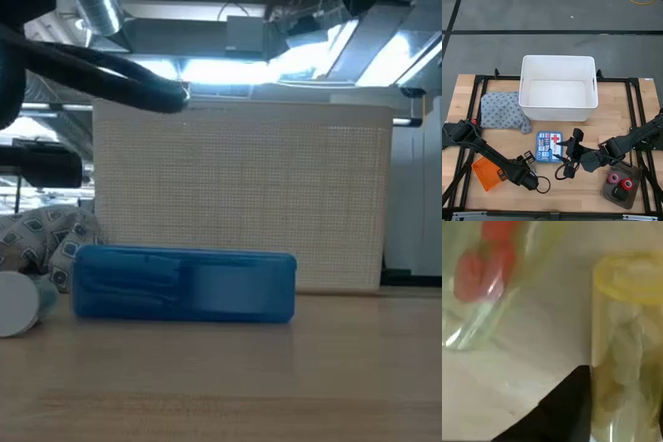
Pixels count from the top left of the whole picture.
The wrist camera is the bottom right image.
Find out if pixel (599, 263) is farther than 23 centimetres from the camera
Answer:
No
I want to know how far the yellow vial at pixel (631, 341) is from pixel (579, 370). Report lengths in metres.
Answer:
0.019
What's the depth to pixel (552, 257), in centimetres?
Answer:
9.7
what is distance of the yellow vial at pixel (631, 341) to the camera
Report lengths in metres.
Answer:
0.089
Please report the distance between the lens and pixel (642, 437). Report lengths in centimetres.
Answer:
10.1
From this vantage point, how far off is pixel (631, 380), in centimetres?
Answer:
9.3
